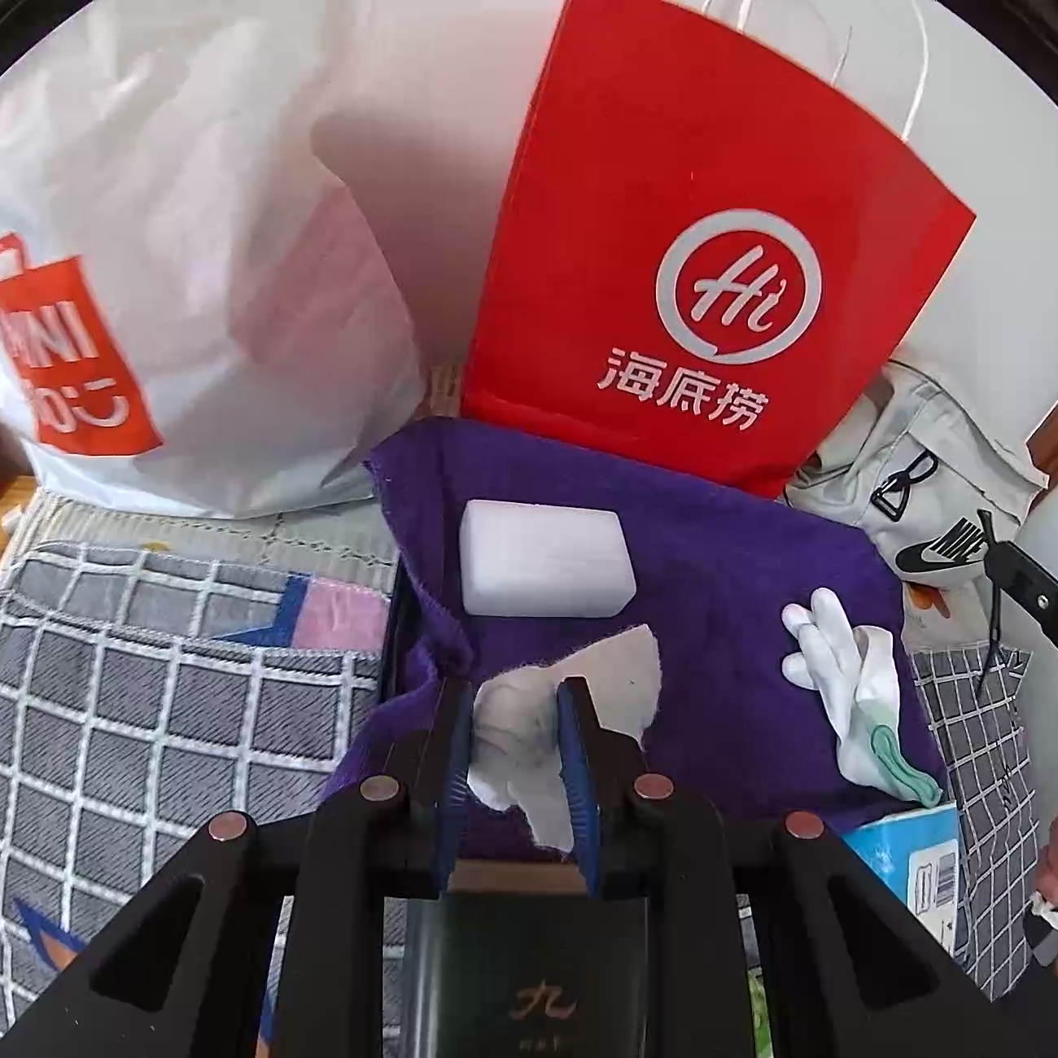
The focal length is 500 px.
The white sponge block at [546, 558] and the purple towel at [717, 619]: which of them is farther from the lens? the purple towel
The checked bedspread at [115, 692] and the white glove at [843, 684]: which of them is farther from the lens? the white glove
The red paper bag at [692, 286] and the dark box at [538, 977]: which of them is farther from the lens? the red paper bag
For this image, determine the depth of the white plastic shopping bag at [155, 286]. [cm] 9.9cm
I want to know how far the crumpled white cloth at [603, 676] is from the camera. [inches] 5.7in
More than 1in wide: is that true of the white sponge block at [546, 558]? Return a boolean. true
